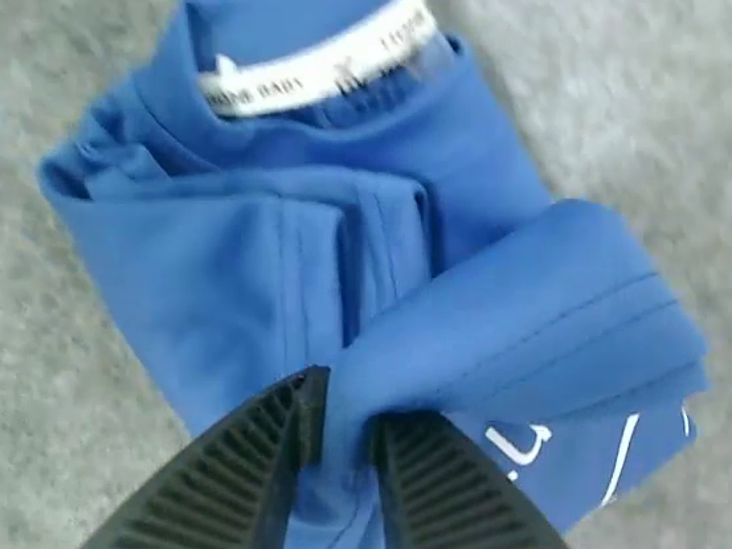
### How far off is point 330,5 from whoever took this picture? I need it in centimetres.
14

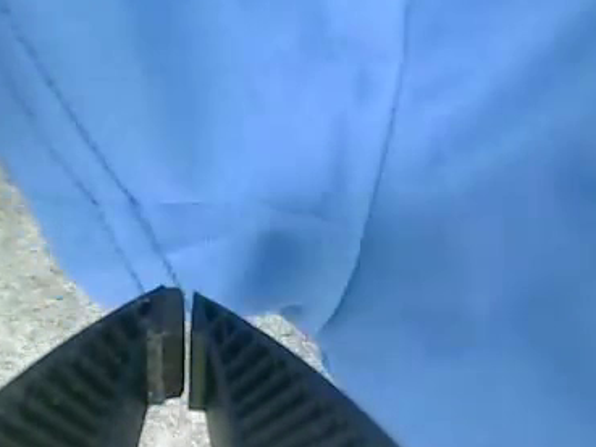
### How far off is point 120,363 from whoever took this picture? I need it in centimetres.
11

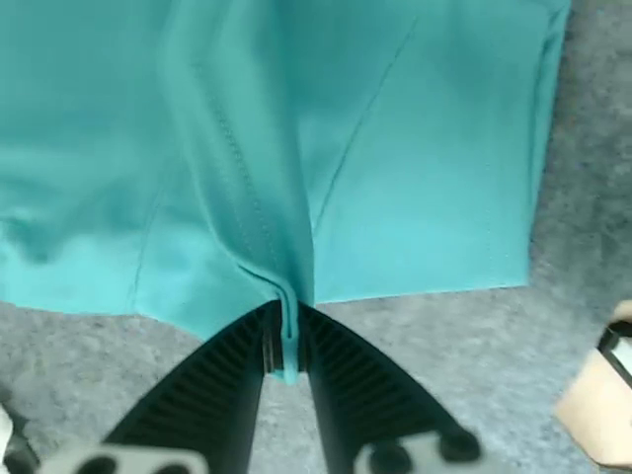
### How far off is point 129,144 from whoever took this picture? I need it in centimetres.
17

